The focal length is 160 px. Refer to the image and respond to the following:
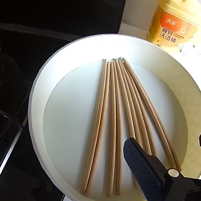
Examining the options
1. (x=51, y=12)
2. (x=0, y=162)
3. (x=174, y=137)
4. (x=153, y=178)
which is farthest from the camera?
(x=51, y=12)

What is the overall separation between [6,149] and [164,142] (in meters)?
0.25

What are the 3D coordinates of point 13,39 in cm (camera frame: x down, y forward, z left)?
(-15.3, 33.8, 21.1)

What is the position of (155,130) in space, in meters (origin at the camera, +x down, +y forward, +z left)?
(0.051, 0.260, -0.094)

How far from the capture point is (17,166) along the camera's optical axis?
20.5 cm

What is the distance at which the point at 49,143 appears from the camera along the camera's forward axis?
21.5cm

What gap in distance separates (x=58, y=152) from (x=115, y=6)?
28.5 centimetres

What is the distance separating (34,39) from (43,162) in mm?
305

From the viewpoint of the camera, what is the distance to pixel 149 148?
23.8cm

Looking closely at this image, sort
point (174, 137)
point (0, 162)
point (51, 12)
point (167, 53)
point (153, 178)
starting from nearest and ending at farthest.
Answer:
point (153, 178) → point (0, 162) → point (174, 137) → point (167, 53) → point (51, 12)

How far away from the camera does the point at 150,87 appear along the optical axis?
0.30 m

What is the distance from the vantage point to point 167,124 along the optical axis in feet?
0.89

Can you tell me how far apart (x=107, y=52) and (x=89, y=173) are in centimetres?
21.6

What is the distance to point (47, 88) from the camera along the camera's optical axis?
0.785 ft

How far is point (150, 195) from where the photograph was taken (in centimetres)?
7.6

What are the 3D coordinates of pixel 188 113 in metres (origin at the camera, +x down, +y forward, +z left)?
(0.027, 0.280, -0.174)

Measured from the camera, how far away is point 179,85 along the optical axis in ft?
0.97

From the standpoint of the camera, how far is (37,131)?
0.619 feet

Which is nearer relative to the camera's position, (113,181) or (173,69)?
(113,181)

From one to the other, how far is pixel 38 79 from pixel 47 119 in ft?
0.21

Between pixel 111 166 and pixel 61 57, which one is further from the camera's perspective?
pixel 61 57

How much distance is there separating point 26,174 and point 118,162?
0.14m

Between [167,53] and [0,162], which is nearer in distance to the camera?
[0,162]
